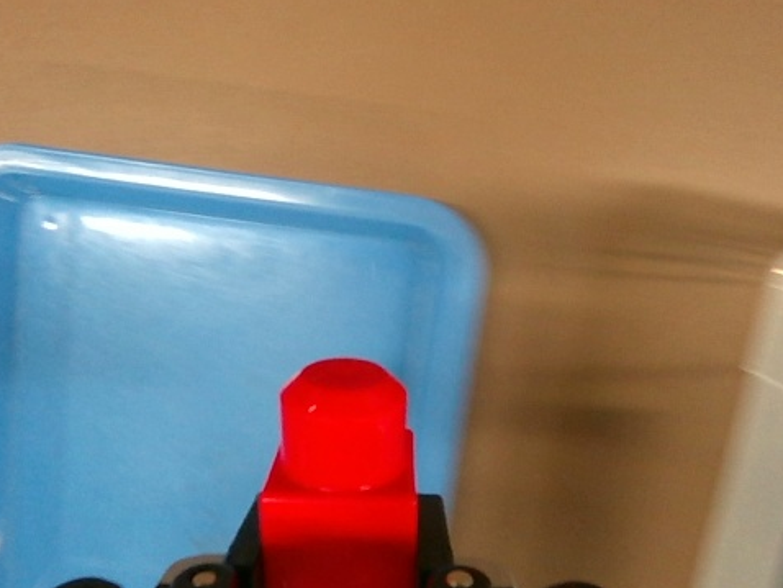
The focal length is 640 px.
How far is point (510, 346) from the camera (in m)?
0.344
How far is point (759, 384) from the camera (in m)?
0.341
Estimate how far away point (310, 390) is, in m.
0.121
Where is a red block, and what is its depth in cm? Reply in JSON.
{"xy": [339, 539], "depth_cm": 12.0}
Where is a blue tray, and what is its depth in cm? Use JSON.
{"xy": [102, 407], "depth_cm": 34.2}
